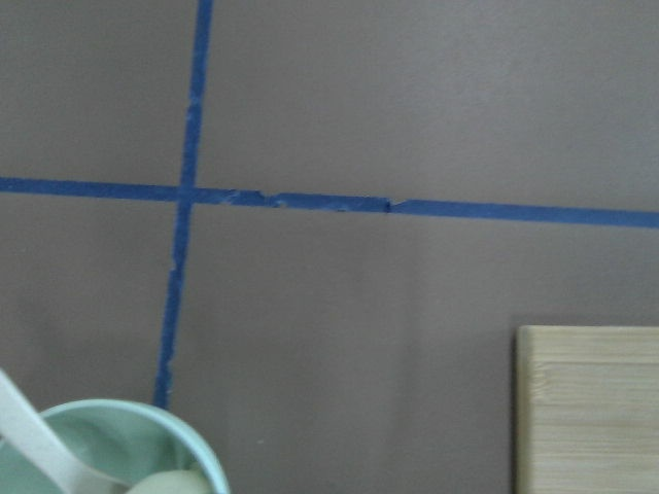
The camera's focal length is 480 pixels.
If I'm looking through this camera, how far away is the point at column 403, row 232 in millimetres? It's roughly 297 millimetres from the lens.
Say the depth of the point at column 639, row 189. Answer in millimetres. Roughly 296 millimetres.
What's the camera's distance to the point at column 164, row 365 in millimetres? The camera is 291 millimetres from the point at column 164, row 365.
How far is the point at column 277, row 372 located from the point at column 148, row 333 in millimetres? Roughly 83 millimetres.
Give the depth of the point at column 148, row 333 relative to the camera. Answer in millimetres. 293 millimetres from the camera.
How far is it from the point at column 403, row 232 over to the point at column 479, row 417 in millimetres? I'd say 119 millimetres.
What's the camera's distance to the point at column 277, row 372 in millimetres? 289 millimetres or so.
